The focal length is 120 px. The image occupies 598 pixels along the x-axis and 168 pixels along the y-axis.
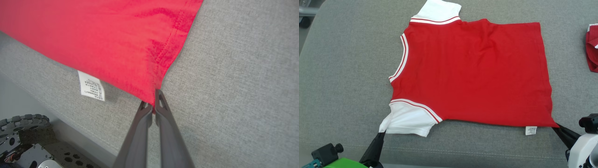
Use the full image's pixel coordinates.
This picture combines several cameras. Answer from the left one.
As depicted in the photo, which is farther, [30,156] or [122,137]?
[30,156]

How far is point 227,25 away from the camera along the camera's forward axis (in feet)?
0.40

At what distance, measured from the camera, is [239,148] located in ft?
0.33

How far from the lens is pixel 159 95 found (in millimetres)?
93

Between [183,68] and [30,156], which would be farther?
[30,156]

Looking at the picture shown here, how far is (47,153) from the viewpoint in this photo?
0.33 meters

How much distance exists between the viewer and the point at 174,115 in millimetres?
116

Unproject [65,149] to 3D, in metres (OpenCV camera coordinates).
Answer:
(-0.285, 0.223, 0.378)

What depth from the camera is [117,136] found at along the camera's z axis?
0.13m

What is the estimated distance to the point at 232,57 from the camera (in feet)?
0.37

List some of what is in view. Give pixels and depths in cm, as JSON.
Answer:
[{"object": "white care label", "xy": [91, 86], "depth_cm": 10.8}]

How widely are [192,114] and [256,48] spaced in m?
0.09

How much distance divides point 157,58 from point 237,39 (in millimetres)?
85

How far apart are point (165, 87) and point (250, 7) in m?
0.13

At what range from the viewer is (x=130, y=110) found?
0.414 feet

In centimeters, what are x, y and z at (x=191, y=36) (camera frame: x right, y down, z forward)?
(4.6, -5.1, 12.4)

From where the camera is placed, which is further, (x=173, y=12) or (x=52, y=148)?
(x=52, y=148)

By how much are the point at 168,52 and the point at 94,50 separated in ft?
0.29
